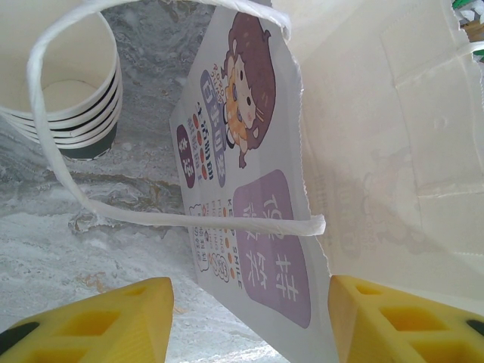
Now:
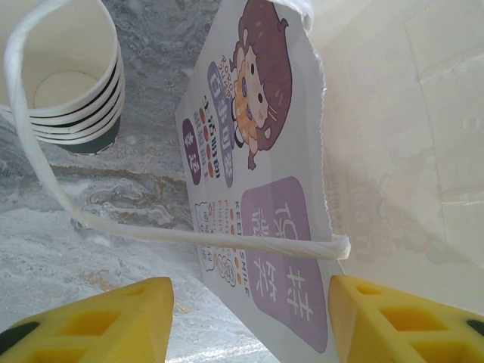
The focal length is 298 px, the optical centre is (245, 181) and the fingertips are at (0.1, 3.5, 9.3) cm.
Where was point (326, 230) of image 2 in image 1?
[305, 211]
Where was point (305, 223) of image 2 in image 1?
[289, 210]
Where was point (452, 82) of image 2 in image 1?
[423, 87]
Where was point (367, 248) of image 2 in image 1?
[354, 243]
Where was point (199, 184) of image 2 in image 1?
[193, 187]
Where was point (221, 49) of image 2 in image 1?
[213, 58]
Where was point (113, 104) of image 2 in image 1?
[112, 110]
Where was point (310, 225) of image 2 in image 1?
[293, 211]
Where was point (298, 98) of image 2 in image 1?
[281, 99]
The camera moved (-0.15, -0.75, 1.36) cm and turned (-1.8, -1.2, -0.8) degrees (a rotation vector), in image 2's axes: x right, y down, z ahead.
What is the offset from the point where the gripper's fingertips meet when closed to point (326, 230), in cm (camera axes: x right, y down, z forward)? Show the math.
In image 1: (305, 211)
Lens distortion: small
Without the rotation = (305, 211) rotated by (1.8, 1.2, 0.8) degrees = (311, 203)
Disparity in y = 203 − 230 = -27 px
Pixels from centre = 203 − 181 = 22 px
Depth = (focal length × move down − pixels from centre × move ahead) ÷ disparity = (298 × (-0.75) − 22 × 1.36) ÷ (-27) = (-223.5 − 29.92) ÷ (-27) = -253.42 ÷ (-27) = 9.4 cm
Right of the camera = (x − centre x) × depth ÷ focal length = (326 − 245) × 9.4 ÷ 298 = 2.6 cm
Down from the camera = (y − centre y) × depth ÷ focal length = (230 − 181) × 9.4 ÷ 298 = 1.5 cm
Offset = (right, down, depth) − fingertips = (2.6, 1.5, 9.4) − (0.1, 3.5, 9.3) = (2.5, -2.0, 0.1) cm
Between the fingers? maybe
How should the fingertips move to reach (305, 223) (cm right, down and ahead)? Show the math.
In image 1: (289, 210)
Lens distortion: small
Without the rotation = (289, 210) rotated by (1.8, 1.2, 0.8) degrees = (295, 201)
Disparity in y = 201 − 223 = -22 px
Pixels from centre = 201 − 181 = 20 px
Depth = (focal length × move down − pixels from centre × move ahead) ÷ disparity = (298 × (-0.75) − 20 × 1.36) ÷ (-22) = (-223.5 − 27.2) ÷ (-22) = -250.7 ÷ (-22) = 11.4 cm
Right of the camera = (x − centre x) × depth ÷ focal length = (305 − 245) × 11.4 ÷ 298 = 2.3 cm
Down from the camera = (y − centre y) × depth ÷ focal length = (223 − 181) × 11.4 ÷ 298 = 1.6 cm
Offset = (right, down, depth) − fingertips = (2.3, 1.6, 11.4) − (0.1, 3.5, 9.3) = (2.2, -1.9, 2.1) cm
Between the fingers? no
